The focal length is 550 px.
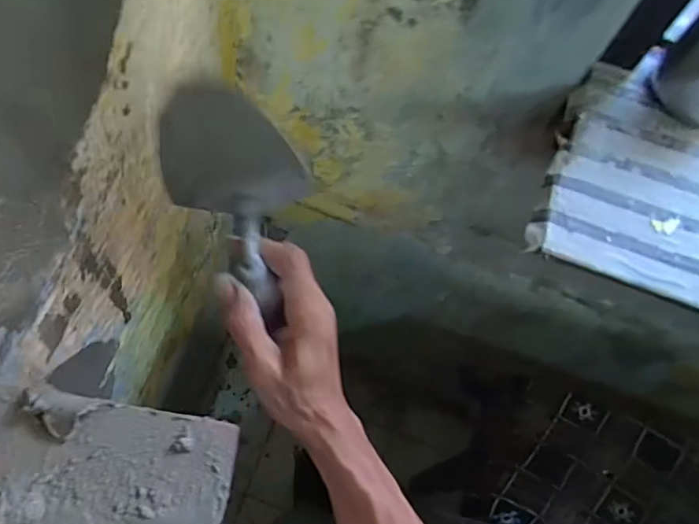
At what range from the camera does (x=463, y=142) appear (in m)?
0.73

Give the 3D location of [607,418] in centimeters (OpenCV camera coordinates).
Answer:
(32.8, 21.0, 75.7)

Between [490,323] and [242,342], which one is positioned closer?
[242,342]

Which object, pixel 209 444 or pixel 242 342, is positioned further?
pixel 242 342

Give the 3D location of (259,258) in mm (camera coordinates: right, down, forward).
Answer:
(-64, -1, 378)

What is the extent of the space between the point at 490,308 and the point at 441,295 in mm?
89

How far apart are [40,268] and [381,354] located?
1.01 metres

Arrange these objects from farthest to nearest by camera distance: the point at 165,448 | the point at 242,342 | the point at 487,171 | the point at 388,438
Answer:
the point at 388,438 > the point at 487,171 > the point at 242,342 > the point at 165,448

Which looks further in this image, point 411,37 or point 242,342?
point 411,37

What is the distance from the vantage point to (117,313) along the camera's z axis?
599 mm

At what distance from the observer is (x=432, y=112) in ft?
2.27

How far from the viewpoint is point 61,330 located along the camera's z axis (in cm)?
47.9

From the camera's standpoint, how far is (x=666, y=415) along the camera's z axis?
106.8 centimetres

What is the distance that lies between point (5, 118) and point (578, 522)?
74.1cm

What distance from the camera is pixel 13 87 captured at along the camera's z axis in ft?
1.07

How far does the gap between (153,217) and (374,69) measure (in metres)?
0.30

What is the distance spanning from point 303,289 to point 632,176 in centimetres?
36.7

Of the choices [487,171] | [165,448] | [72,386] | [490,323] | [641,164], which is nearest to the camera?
[165,448]

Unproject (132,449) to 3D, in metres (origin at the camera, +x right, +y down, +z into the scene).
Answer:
(-0.111, 0.097, 0.258)

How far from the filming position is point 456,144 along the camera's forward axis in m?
0.73

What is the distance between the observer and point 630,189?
0.58 m

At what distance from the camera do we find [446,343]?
4.034 ft

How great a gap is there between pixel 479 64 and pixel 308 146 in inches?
10.43
